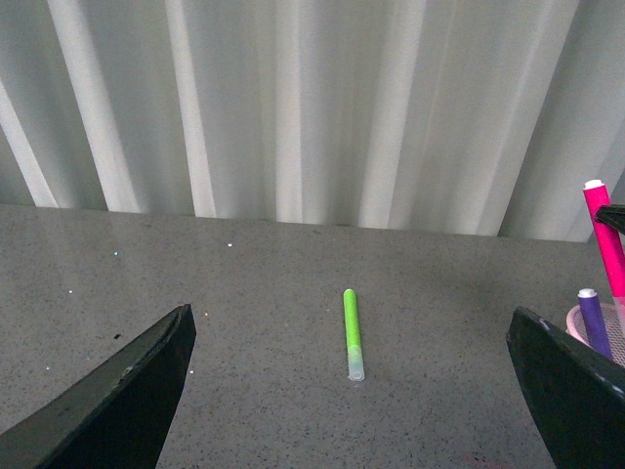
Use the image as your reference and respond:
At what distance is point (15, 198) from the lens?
0.733 m

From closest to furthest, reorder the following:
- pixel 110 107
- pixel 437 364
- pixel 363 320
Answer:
pixel 437 364 → pixel 363 320 → pixel 110 107

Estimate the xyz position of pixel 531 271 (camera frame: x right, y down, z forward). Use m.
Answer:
(0.337, 0.048, 0.594)

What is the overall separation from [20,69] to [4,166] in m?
0.201

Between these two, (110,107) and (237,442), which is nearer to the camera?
(237,442)

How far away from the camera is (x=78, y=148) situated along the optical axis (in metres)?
0.682

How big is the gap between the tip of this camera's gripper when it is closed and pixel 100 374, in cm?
5.7

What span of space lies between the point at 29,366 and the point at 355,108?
535 mm

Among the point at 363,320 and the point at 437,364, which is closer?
the point at 437,364

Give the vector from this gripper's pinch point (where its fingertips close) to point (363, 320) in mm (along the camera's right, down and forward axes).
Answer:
(55, 79, 384)

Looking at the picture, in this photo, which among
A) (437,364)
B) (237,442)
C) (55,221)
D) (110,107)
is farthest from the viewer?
(55,221)

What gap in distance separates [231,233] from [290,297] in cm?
19.6

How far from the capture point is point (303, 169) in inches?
24.15

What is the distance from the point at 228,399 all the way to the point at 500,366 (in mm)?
298

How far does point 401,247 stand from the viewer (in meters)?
0.636

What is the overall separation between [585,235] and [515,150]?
229mm

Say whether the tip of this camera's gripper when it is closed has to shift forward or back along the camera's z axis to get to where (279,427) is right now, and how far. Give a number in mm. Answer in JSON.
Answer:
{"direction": "forward", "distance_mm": 259}

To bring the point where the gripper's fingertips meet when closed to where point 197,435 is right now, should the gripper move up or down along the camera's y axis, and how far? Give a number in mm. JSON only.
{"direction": "down", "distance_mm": 156}

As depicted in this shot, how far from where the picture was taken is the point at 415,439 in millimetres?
356

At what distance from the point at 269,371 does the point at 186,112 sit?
393 millimetres

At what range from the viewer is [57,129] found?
0.657 metres

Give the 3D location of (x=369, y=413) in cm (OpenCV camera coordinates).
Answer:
(5.6, 16.8, 37.7)

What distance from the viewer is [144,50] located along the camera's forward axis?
0.575 meters

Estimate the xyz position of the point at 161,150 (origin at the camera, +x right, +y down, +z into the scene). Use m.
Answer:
(-0.259, -0.153, 0.668)

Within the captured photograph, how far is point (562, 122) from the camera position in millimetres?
589

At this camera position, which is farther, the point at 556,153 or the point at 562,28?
the point at 556,153

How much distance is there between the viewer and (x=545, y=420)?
0.281ft
